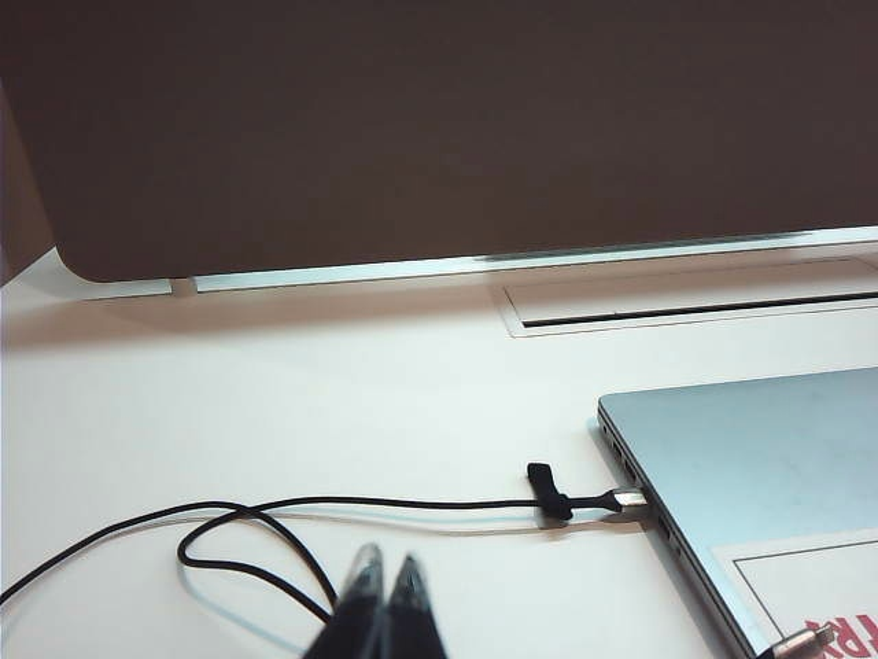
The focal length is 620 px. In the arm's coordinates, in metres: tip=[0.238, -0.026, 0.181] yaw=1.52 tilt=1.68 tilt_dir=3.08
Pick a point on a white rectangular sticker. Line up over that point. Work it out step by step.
White rectangular sticker: at (797, 584)
Where the gripper would land: below the picture
Error right in the picture: about 0.146 m
Error up in the picture: about 0.129 m
Picture right, in the arm's axes = (cos(yaw), sin(yaw)) = (cos(1.52), sin(1.52)) = (0.051, 0.999)
Picture up, in the arm's axes = (-sin(yaw), cos(yaw)) = (-0.999, 0.051)
Move = error right * picture right + error up * picture up = 0.146 * (0.051, 0.999) + 0.129 * (-0.999, 0.051) = (-0.121, 0.152) m
New position = tip + move = (0.238, -0.026) + (-0.121, 0.152) = (0.117, 0.126) m
Length of the move = sqrt((-0.121)^2 + 0.152^2) = 0.194 m
Lined up to begin with (within 0.02 m)? 0.194 >= 0.02, so no
